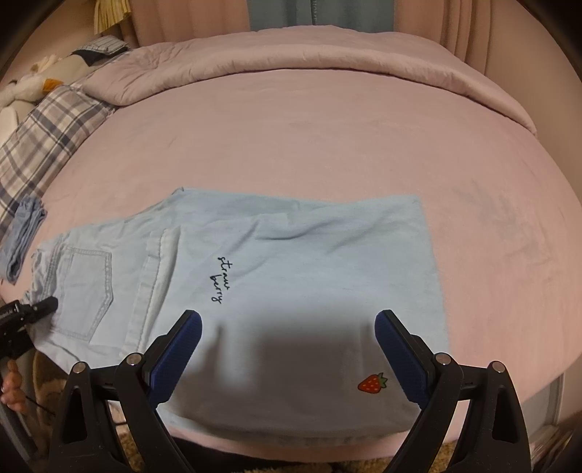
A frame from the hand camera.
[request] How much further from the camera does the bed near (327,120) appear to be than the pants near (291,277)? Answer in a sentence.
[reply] It's 12.9 centimetres farther away.
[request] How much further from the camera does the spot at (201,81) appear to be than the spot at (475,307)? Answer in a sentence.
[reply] It's 36.5 centimetres farther away.
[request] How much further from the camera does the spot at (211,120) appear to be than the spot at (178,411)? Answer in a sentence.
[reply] It's 21.0 centimetres farther away.
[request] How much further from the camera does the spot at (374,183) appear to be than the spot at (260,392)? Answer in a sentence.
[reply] It's 9.0 centimetres farther away.
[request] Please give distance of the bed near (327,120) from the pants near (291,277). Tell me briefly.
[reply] About 25.1 centimetres apart.
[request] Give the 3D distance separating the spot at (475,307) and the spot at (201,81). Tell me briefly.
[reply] 78.7 centimetres or so.
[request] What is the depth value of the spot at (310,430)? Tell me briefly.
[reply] 10.6 centimetres or so.
